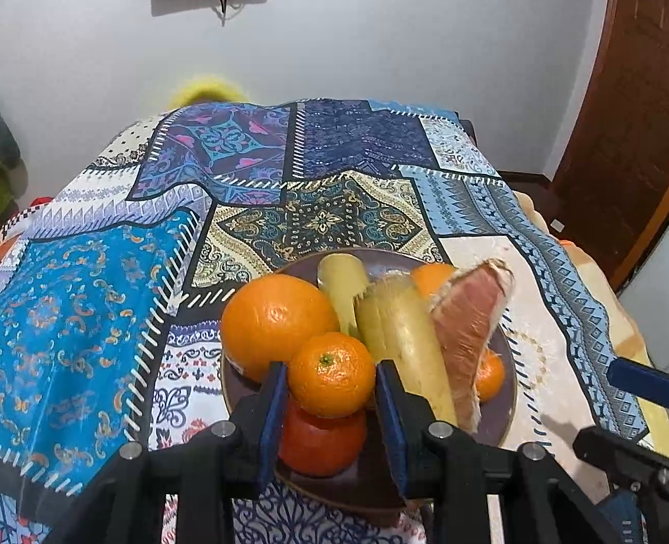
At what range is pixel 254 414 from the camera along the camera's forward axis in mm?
85

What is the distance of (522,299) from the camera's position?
256mm

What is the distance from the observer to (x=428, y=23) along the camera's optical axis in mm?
983

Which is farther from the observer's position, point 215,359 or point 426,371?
point 215,359

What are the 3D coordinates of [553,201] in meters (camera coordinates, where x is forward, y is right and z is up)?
(1.718, 1.467, 0.494)

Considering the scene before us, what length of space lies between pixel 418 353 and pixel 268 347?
0.227 feet

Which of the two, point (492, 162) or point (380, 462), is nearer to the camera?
point (380, 462)

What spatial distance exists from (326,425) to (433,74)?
4.882 ft

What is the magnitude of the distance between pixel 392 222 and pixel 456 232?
76mm

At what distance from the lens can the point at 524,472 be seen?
5.4cm

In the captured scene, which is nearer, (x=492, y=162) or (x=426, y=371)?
(x=426, y=371)

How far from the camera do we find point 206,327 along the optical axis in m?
0.205

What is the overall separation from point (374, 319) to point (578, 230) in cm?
206.2

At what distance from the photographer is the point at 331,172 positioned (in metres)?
0.378

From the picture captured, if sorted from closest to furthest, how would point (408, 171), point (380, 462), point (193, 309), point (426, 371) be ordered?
point (426, 371) < point (380, 462) < point (193, 309) < point (408, 171)

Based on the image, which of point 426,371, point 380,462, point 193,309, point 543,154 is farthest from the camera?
point 543,154

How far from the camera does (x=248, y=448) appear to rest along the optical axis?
0.071 m

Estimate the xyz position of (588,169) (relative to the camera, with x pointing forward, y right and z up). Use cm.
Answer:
(141.9, 157.4, 66.4)

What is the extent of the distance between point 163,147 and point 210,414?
1.121 feet

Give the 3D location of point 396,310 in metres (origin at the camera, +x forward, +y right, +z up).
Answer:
(0.139, 0.028, -0.017)

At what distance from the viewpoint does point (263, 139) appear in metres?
0.425

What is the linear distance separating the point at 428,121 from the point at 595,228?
5.623 ft

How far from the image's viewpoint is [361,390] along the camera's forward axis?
0.108m
